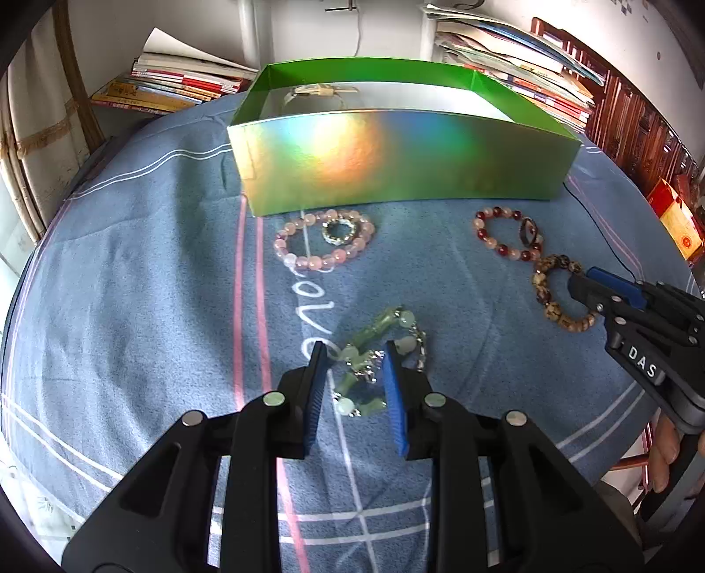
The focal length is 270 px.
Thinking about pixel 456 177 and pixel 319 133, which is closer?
pixel 319 133

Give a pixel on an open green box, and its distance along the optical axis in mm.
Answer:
(397,163), 159 mm

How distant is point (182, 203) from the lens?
18.8 centimetres

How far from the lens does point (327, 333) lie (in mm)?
135

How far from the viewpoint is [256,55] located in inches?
13.63

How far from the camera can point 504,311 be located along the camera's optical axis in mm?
142

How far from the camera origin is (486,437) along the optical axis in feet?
0.207

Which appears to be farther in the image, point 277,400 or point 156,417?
point 156,417

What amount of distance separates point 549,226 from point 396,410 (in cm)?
20.7

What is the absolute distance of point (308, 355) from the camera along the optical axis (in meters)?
0.128

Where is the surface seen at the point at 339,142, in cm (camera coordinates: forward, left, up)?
(14.1, 0.7, 7.9)

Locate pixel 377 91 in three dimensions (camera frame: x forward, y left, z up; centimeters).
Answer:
(27.5, -3.1, 23.3)

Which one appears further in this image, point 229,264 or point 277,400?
point 229,264

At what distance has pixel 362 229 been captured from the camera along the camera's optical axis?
171 mm

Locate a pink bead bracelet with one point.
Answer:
(323, 240)

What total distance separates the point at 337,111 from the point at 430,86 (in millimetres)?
242

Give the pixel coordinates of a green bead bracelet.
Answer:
(380, 352)

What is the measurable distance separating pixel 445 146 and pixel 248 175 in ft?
0.410

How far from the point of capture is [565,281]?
153 mm

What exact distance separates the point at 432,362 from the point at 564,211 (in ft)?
0.695
